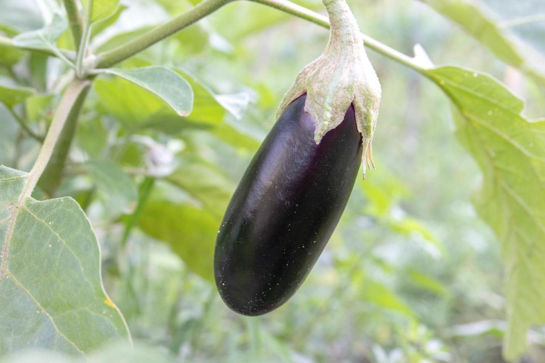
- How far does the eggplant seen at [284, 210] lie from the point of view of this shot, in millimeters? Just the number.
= 463
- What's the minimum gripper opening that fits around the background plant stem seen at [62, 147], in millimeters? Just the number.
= 11
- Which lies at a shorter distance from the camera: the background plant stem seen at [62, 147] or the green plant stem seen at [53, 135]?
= green plant stem
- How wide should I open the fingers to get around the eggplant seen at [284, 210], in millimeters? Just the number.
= 61
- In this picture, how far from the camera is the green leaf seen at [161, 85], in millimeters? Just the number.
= 519
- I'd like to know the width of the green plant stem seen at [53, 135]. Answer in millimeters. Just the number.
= 7
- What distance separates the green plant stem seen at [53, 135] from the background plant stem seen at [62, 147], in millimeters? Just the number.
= 108
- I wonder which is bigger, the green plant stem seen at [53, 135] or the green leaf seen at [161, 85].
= green plant stem
